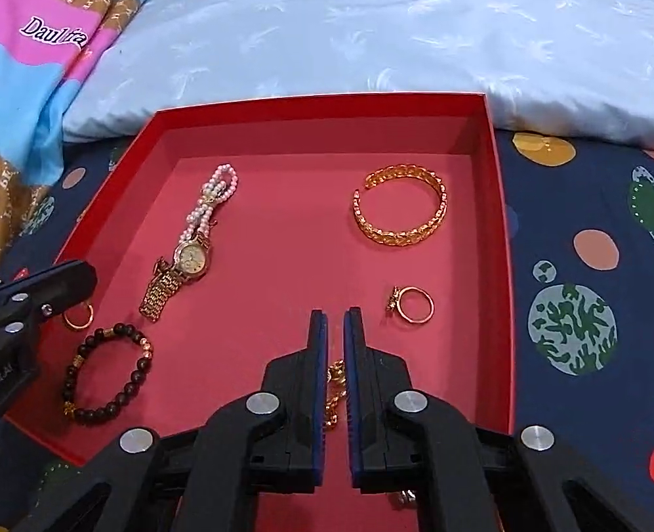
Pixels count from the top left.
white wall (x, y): White wall not found
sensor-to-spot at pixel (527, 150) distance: 24.9 centimeters
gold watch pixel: (187, 265)
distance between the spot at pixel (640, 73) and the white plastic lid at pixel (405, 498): Not in the image
